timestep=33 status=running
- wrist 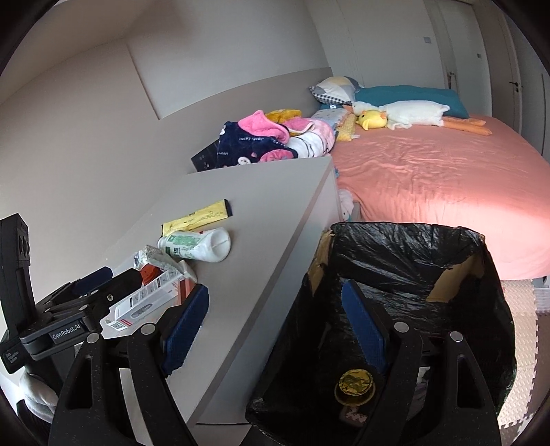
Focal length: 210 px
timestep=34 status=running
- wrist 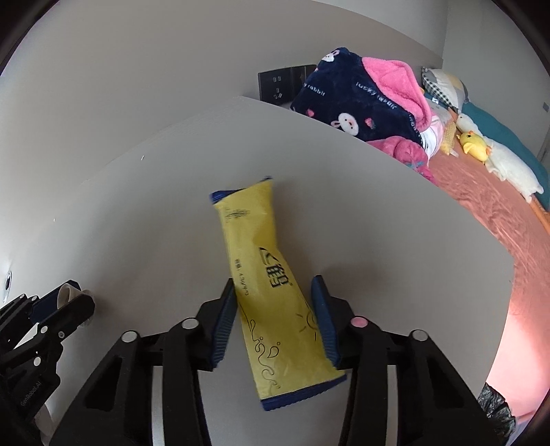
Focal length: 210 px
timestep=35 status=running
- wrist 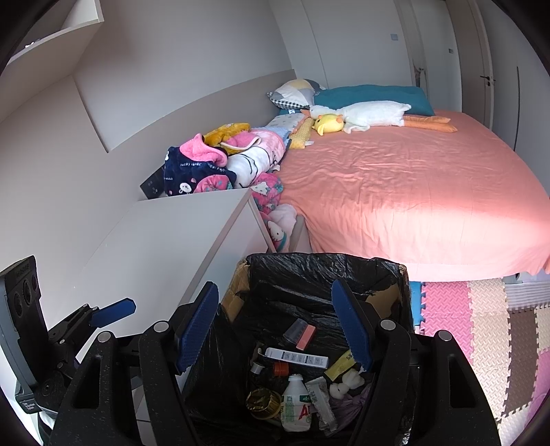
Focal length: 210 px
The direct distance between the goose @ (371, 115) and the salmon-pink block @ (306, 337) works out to 139 cm.
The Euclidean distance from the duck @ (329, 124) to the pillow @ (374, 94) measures 56 cm.
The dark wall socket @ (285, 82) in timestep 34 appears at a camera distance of 37 cm.
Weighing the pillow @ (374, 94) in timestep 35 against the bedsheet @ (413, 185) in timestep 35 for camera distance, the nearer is the bedsheet.
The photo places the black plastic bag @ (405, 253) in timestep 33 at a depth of 34 cm.
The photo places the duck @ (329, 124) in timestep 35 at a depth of 124 cm.
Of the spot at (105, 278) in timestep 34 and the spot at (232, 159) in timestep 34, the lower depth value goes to the spot at (105, 278) in timestep 34.
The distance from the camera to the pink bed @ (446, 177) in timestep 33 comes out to 65 cm.
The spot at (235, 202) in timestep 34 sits 13 cm from the camera.
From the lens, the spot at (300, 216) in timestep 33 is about 30 cm away.
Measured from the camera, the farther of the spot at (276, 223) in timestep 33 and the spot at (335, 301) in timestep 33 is the spot at (335, 301) in timestep 33.
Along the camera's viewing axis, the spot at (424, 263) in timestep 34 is 13 cm out.
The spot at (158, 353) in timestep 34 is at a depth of 6 cm.
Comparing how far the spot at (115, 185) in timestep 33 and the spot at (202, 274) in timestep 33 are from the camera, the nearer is the spot at (202, 274) in timestep 33.
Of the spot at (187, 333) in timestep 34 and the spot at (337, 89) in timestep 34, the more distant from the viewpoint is the spot at (337, 89) in timestep 34.
